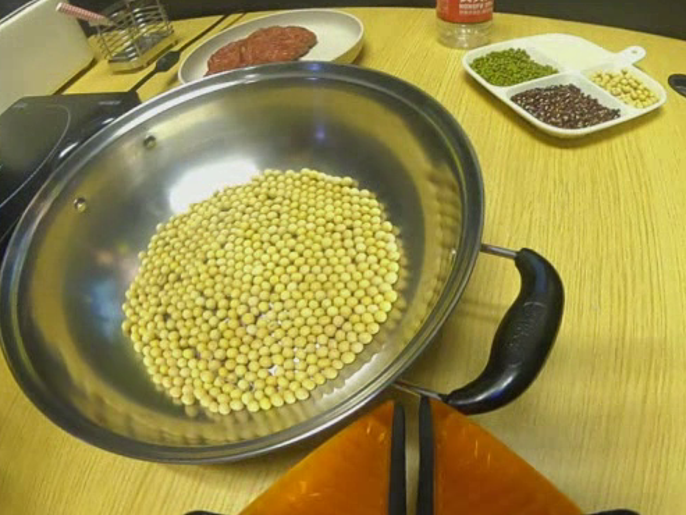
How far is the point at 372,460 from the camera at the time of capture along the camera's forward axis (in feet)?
0.36

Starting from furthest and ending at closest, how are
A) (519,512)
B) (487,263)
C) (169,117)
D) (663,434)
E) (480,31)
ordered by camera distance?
1. (480,31)
2. (169,117)
3. (487,263)
4. (663,434)
5. (519,512)

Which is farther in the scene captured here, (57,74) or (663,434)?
(57,74)

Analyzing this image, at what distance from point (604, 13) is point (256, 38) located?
42.8 centimetres

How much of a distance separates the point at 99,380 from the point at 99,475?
0.07m

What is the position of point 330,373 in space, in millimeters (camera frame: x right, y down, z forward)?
(-7, 63, 209)

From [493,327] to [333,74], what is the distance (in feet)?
0.66

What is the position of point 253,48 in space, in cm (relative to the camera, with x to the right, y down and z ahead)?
(-10.6, -25.7, 43.7)

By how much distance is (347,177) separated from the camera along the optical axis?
28.0 cm

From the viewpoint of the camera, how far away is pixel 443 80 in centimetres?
38.6

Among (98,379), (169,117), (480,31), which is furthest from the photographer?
(480,31)

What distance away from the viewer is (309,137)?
289 mm

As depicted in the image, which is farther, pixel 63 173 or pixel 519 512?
pixel 63 173

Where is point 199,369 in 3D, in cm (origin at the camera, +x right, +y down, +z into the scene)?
(-7.6, 6.7, 22.1)

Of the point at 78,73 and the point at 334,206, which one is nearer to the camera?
the point at 334,206

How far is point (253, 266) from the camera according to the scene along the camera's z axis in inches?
10.03

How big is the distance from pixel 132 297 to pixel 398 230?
0.17 meters

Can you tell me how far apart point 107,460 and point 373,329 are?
0.599 feet

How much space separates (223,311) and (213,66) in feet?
1.17

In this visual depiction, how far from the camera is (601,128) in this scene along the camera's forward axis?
0.923 ft

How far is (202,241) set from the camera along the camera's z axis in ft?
0.90

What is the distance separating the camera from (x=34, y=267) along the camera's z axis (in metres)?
0.23

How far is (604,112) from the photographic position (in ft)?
0.97
